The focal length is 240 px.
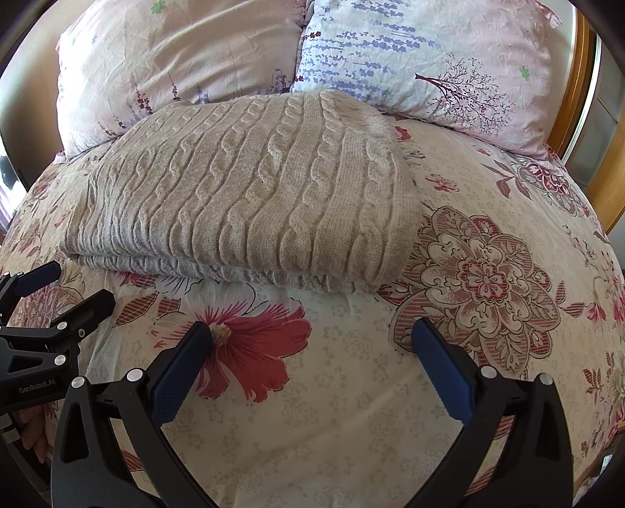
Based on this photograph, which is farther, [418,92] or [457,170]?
[418,92]

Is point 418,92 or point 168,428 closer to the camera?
point 168,428

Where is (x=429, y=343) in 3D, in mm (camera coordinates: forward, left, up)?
(88, -50, -38)

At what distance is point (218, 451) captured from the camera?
7.2 cm

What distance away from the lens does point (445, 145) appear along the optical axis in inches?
9.00

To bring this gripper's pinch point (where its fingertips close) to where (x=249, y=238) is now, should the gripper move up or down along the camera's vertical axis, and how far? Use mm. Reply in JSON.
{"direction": "up", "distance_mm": 42}

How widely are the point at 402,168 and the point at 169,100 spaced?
0.338 meters

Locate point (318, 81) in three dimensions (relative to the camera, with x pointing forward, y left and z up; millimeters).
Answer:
(241, -8, 213)

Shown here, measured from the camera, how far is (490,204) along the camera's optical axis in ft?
0.555

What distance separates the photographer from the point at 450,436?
7.2 cm

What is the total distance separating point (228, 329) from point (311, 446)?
68mm

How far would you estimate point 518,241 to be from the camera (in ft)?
0.471

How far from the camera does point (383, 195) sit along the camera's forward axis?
0.324 ft

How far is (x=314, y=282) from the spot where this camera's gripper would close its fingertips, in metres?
0.027

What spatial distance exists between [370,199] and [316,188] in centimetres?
2.8

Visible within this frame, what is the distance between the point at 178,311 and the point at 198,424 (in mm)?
62

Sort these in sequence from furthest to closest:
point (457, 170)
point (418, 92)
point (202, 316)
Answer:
point (418, 92) > point (457, 170) > point (202, 316)

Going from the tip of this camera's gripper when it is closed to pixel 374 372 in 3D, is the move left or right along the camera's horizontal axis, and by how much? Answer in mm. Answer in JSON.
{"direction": "right", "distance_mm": 27}

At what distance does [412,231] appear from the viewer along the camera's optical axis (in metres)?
0.082

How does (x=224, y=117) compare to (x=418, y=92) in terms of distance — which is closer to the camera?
(x=224, y=117)

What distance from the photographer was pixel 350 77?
22.6 centimetres

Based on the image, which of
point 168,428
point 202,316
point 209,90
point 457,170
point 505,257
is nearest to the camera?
point 168,428

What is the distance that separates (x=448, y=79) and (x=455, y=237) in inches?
8.34

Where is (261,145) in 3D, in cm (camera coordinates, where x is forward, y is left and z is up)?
(12.6, 2.9, 6.2)

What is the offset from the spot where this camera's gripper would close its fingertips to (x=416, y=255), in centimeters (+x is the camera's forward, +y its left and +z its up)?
(0.9, -6.3, 3.5)

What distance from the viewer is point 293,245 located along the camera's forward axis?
8.7cm

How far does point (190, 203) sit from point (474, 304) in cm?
16.2
